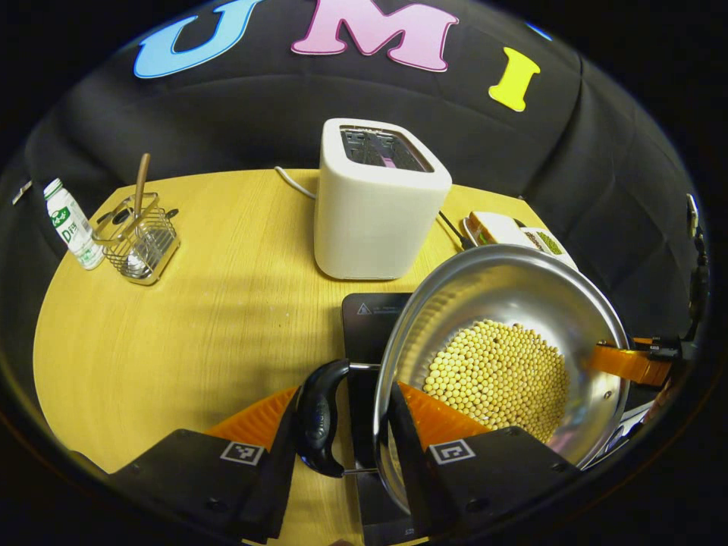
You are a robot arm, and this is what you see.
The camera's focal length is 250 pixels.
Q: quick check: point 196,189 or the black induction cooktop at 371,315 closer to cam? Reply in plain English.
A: Between point 196,189 and the black induction cooktop at 371,315, the one that comes first in depth is the black induction cooktop at 371,315.
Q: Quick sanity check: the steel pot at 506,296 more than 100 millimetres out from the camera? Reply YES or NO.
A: YES.
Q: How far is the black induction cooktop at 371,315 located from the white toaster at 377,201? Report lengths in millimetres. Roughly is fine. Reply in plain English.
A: Taking depth into account, the black induction cooktop at 371,315 and the white toaster at 377,201 are 109 millimetres apart.
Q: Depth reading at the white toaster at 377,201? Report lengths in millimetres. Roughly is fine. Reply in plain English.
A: The camera sees the white toaster at 377,201 at a depth of 184 millimetres.
